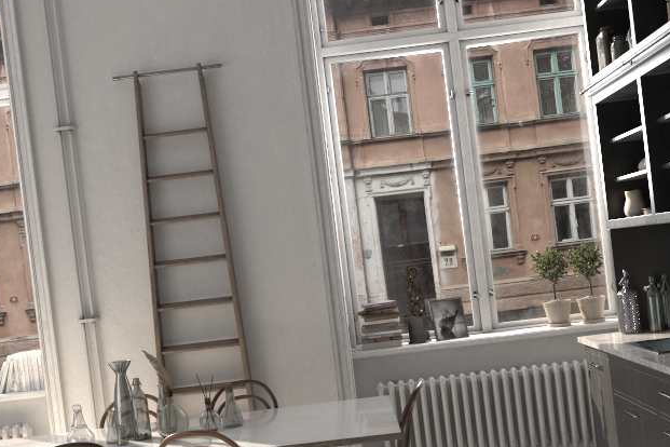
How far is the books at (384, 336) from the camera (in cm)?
607.9
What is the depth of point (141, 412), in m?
4.655
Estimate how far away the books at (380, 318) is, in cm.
608.9
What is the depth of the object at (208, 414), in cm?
467.9
